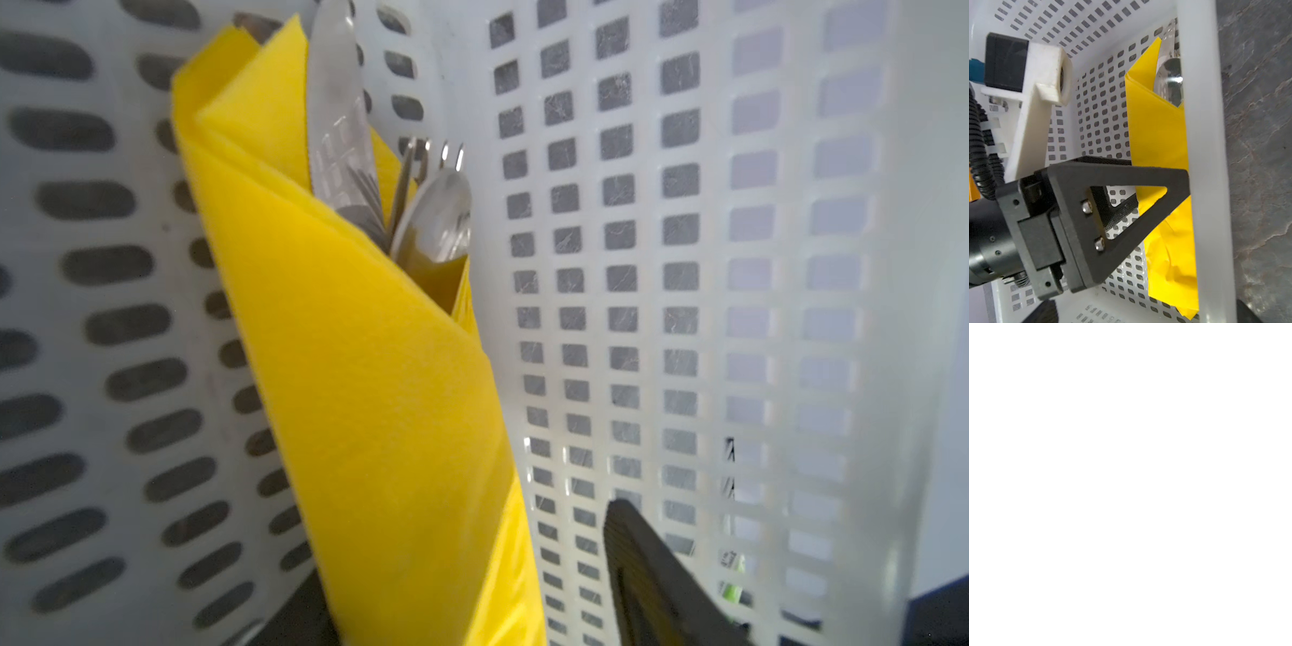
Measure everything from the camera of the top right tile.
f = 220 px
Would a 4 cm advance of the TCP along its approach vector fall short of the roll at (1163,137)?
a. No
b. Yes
b. Yes
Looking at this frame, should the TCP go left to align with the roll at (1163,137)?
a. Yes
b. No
b. No
